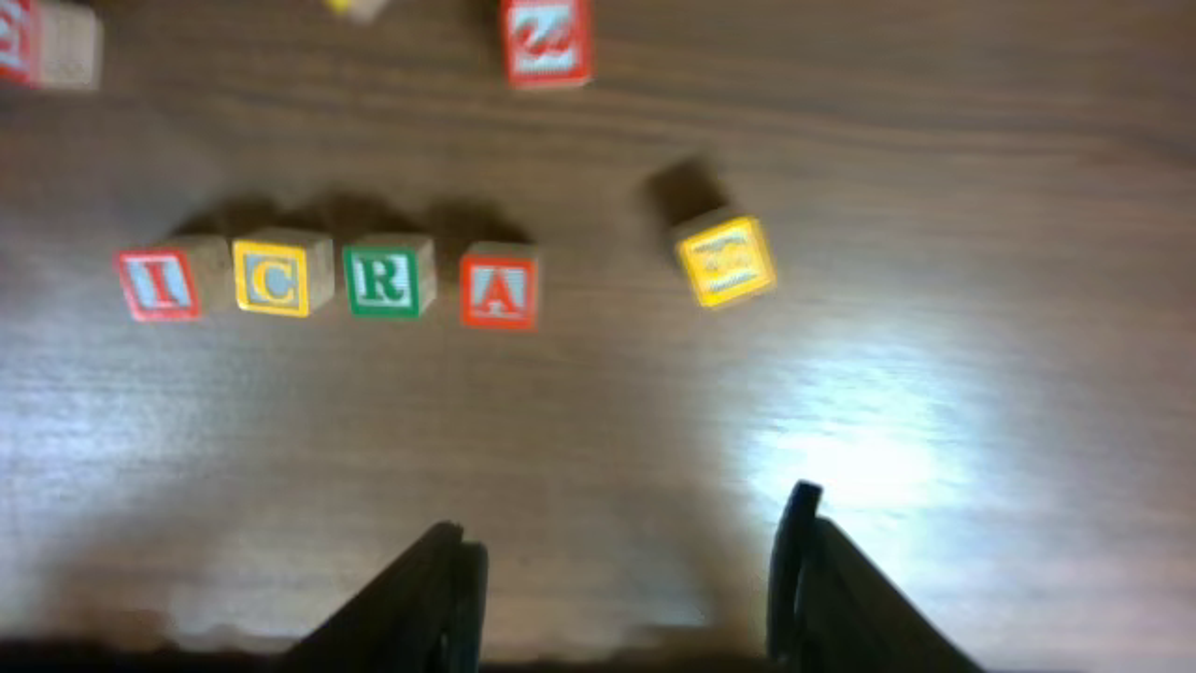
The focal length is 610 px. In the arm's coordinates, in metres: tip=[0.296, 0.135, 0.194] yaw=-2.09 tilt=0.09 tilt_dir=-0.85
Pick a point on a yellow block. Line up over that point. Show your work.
Yellow block: at (724, 251)
Where the gripper would land: (582, 264)
Gap right in the image ≈ 0.059 m
Gap up in the image ≈ 0.013 m
Image right, in the arm's axes = (cos(yaw), sin(yaw)) = (cos(-2.09), sin(-2.09)) = (-0.496, -0.868)
Image up, in the arm's axes = (-sin(yaw), cos(yaw)) = (0.868, -0.496)
Move = gap right × image right + gap up × image up = 0.059 × (-0.496, -0.868) + 0.013 × (0.868, -0.496) = (-0.018, -0.058) m
New position = tip + move = (0.296, 0.135) + (-0.018, -0.058) = (0.278, 0.077) m
Distance to move = √((-0.018)² + (-0.058)²) = 0.061 m
Lined up already (within 0.02 m)? 0.061 ≥ 0.02, so no
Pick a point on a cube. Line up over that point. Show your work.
Cube: at (176, 272)
Where the gripper would land: (582, 264)
Gap right in the image ≈ -0.171 m
Gap up in the image ≈ 0.005 m
Image right, in the arm's axes = (cos(yaw), sin(yaw)) = (cos(-2.09), sin(-2.09)) = (-0.496, -0.868)
Image up, in the arm's axes = (-sin(yaw), cos(yaw)) = (0.868, -0.496)
Move = gap right × image right + gap up × image up = -0.171 × (-0.496, -0.868) + 0.005 × (0.868, -0.496) = (0.089, 0.146) m
New position = tip + move = (0.296, 0.135) + (0.089, 0.146) = (0.385, 0.281) m
Distance to move = √(0.089² + 0.146²) = 0.171 m
Lined up already (within 0.02 m)? 0.171 ≥ 0.02, so no
